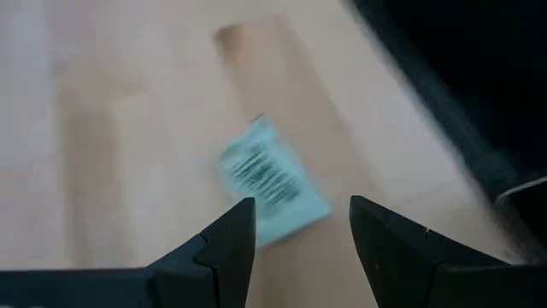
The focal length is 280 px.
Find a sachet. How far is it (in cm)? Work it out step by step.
Pixel: (272, 181)
Edge pixels: (244, 132), (295, 231)
Apparent size = sqrt((295 - 244)^2 + (231 - 132)^2) = 111 px
Actual size ≈ 5.0 cm
Distance = focal length * actual size / apparent size = 280 * 5.0 / 111 = 12.6 cm
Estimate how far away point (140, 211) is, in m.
0.118
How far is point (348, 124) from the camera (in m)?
0.135
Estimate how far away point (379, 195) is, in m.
0.122
